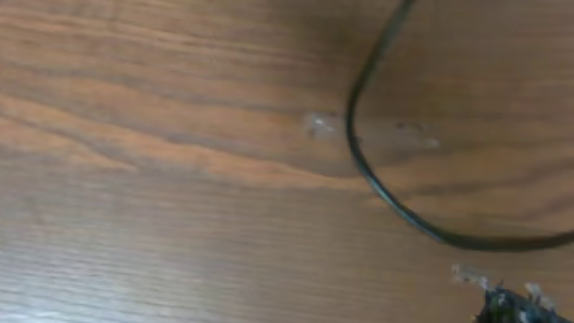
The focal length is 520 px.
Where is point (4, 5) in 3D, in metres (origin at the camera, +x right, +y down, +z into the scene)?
(-0.177, -0.098, 0.302)

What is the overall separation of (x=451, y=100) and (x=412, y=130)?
0.032 meters

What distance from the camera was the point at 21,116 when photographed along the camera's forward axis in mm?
298

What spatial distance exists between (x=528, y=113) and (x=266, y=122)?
0.166 m

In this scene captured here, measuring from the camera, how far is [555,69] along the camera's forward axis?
0.360 meters

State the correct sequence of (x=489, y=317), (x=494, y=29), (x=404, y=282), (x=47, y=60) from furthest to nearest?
(x=494, y=29), (x=404, y=282), (x=47, y=60), (x=489, y=317)

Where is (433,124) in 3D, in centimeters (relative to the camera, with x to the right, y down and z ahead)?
(8.9, -2.3, 34.3)

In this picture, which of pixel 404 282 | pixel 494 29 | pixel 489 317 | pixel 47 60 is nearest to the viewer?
pixel 489 317

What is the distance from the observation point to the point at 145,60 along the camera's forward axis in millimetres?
315

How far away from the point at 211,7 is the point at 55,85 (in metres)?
0.109

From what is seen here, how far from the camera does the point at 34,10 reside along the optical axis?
305 mm

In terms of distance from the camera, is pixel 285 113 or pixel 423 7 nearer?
pixel 285 113

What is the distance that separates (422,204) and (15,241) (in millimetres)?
247

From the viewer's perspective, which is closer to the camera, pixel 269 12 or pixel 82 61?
pixel 82 61

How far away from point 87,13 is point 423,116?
22.0 centimetres

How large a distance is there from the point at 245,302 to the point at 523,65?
0.758ft

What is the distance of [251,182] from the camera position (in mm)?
319

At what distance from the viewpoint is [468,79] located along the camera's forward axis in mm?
349

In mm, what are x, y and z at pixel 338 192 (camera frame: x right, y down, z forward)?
(30, 19, 328)

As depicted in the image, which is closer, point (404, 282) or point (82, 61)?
point (82, 61)

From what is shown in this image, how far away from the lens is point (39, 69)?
0.992 feet

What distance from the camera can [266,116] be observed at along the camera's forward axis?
0.325 meters

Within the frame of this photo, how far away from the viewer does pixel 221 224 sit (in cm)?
31.4
